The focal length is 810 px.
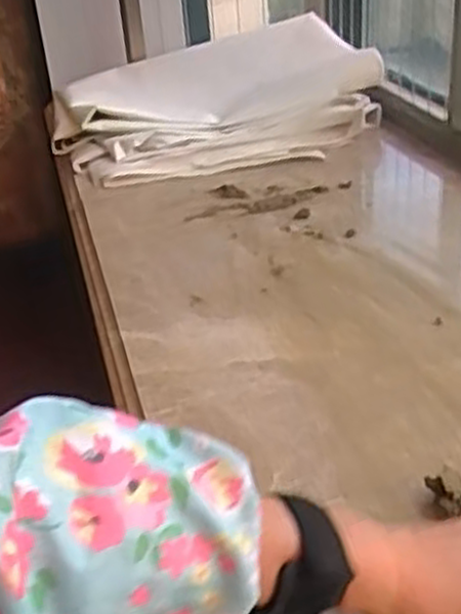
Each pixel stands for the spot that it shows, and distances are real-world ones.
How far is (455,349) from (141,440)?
0.42 metres

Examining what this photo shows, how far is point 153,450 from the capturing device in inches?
13.41

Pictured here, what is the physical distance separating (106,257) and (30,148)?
2.632 ft

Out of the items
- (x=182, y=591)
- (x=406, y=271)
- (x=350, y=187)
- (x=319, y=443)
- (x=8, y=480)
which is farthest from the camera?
(x=350, y=187)

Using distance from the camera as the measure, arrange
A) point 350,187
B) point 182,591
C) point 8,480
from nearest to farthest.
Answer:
point 8,480
point 182,591
point 350,187

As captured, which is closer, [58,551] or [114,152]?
[58,551]

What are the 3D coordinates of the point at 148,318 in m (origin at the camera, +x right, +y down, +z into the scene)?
(-0.081, 0.012, 0.801)

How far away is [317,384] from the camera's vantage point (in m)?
0.68

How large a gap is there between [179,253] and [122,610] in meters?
0.65

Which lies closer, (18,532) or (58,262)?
(18,532)

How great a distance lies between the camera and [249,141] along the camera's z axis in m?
1.21

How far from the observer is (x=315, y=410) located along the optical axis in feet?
2.13

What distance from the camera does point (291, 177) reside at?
111.2 cm

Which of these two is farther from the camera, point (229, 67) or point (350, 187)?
point (229, 67)

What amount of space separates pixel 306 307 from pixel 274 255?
4.94 inches

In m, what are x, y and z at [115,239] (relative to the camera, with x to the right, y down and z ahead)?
(-0.141, -0.082, 0.996)

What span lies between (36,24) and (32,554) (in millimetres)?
1611

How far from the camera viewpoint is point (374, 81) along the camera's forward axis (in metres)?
1.31

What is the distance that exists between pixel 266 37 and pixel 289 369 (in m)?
0.89

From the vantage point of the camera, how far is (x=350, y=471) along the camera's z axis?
57.6cm

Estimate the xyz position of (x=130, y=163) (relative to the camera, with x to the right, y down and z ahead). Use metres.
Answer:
(-0.146, -0.209, 1.190)

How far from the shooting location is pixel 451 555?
0.40 meters

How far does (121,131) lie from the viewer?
123.3 centimetres
